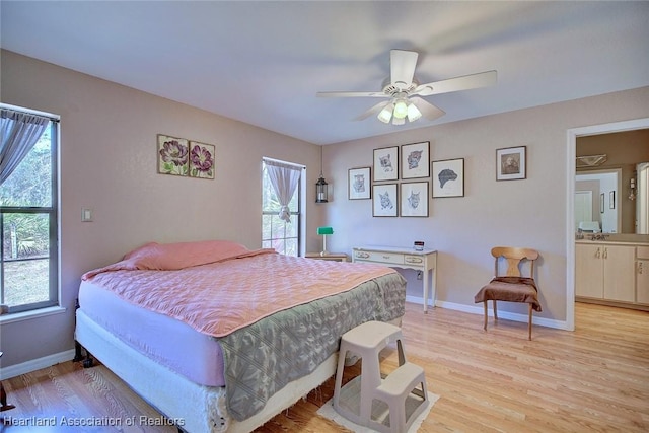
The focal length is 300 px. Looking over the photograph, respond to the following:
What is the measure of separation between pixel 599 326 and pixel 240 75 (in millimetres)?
4685

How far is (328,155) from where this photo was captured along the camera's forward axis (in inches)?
206

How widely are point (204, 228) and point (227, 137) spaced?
3.93 ft

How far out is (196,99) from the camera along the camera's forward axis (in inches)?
127

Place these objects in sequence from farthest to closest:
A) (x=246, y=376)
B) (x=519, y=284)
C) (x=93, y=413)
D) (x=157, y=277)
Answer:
(x=519, y=284), (x=157, y=277), (x=93, y=413), (x=246, y=376)

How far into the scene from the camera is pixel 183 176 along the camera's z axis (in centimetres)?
336

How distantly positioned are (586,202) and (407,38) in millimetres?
4678

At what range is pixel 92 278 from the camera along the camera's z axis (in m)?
2.40

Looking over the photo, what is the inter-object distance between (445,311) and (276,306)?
294 centimetres

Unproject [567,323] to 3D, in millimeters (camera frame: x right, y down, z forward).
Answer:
(2668, 1181, 3264)

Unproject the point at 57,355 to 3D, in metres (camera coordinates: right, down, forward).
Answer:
(-2.24, 1.17, 2.49)

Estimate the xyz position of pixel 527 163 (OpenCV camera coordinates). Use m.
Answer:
(2.39, -0.62, 3.50)

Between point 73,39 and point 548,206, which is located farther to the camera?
point 548,206

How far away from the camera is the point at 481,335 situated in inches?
123

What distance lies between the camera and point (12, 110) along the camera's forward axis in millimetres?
2342

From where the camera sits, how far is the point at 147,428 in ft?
5.68

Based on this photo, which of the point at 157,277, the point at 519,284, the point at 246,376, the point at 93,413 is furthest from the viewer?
the point at 519,284

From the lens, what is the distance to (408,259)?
3.91m

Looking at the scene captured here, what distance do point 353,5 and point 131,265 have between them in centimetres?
258

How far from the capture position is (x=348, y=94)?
2361 mm

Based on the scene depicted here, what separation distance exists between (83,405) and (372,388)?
187 centimetres

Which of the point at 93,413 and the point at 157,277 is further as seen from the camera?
the point at 157,277

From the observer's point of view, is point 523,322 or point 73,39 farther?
point 523,322
